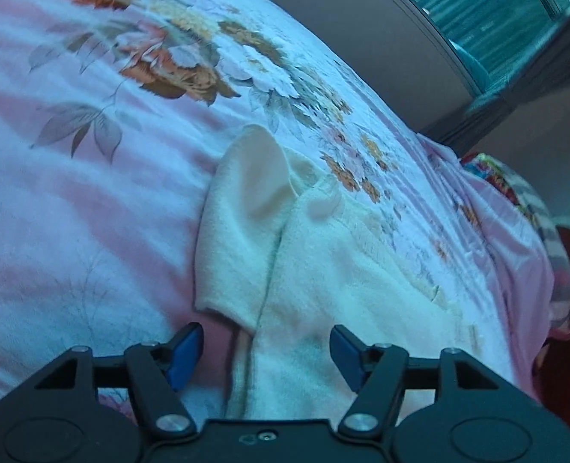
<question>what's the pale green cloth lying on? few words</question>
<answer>on a floral-print sheet</answer>
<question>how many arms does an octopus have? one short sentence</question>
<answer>An octopus has eight arms.</answer>
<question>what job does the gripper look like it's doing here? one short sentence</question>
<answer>It seems to be handling or folding a pale garment on a bed.</answer>
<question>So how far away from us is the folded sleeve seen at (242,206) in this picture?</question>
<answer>19.0 cm.</answer>
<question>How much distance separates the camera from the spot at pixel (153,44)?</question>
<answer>24.4 cm.</answer>
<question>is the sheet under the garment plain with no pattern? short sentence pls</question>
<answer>No, it has a flower and leaf print.</answer>
